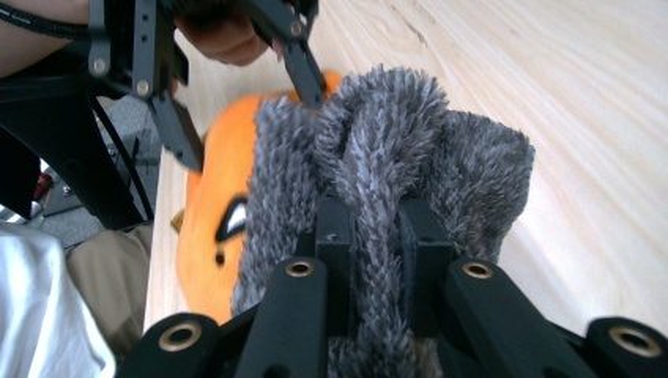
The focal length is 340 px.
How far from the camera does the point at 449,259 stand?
73 mm

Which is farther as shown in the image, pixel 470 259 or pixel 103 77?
pixel 103 77

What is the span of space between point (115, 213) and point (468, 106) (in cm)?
47.9

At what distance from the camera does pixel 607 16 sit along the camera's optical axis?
320 mm

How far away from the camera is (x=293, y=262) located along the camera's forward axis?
69 millimetres

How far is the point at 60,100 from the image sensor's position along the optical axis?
34.7cm

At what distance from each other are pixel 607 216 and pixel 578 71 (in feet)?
0.474

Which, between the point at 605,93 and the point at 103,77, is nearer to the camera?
the point at 103,77

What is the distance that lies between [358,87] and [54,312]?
12.38 inches

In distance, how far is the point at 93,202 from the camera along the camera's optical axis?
462mm

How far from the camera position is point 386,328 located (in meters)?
0.076

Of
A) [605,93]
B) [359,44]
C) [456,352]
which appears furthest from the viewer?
[359,44]

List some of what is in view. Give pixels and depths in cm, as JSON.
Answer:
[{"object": "grey fuzzy cloth", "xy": [386, 158], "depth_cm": 8.4}]

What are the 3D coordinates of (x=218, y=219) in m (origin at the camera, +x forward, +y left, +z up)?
(0.129, 0.044, -0.012)

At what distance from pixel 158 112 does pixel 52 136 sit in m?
0.319

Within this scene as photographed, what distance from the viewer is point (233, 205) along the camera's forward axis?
0.128 m

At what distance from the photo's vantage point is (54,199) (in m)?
1.262

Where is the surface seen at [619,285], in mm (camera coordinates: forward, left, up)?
(175, -147, -50)
